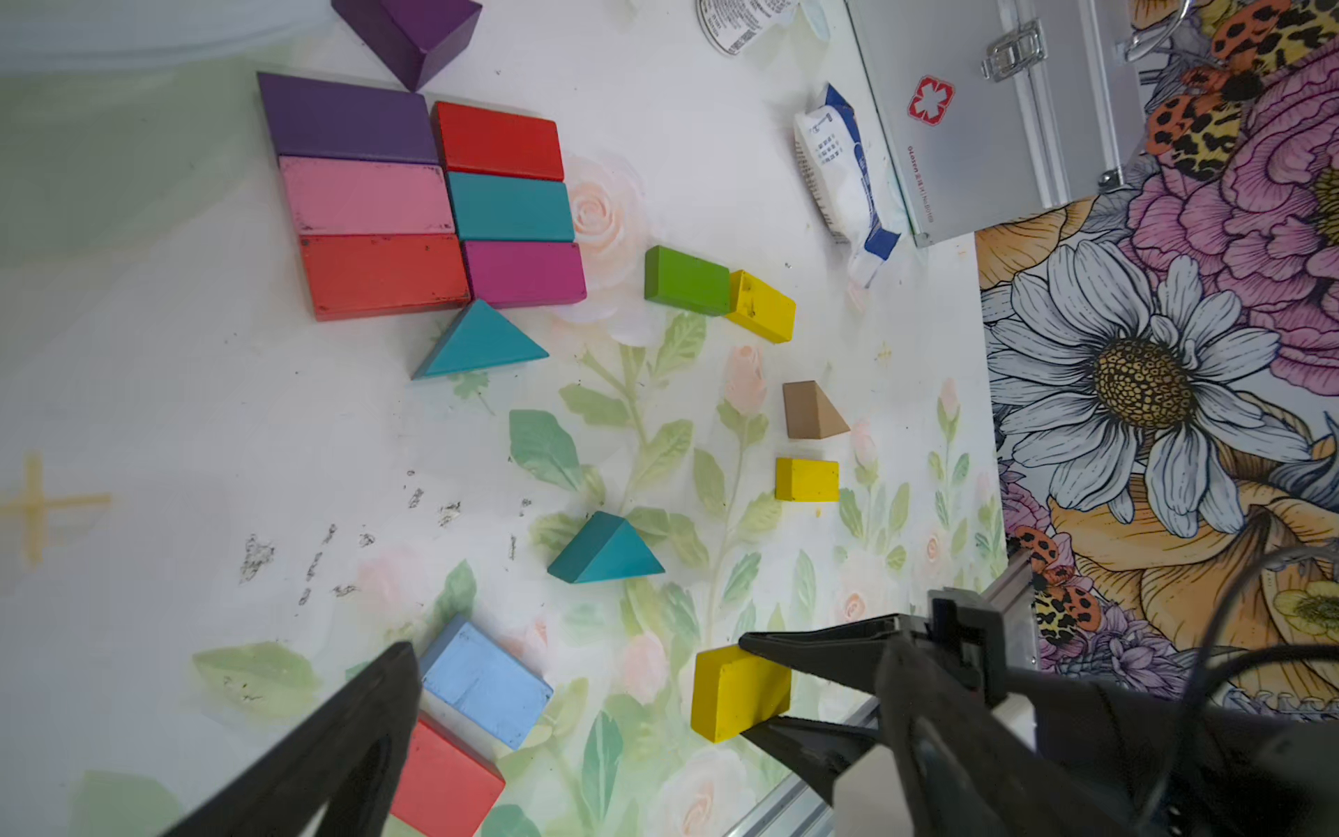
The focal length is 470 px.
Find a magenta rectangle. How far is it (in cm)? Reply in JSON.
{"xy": [523, 274], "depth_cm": 23.6}
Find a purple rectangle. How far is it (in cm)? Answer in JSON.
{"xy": [328, 120], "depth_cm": 19.1}
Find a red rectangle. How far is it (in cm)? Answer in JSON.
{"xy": [369, 274], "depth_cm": 19.6}
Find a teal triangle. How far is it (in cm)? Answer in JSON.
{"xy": [481, 341], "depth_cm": 20.7}
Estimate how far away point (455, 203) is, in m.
0.218
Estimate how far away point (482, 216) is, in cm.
22.5
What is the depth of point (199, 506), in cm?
17.3
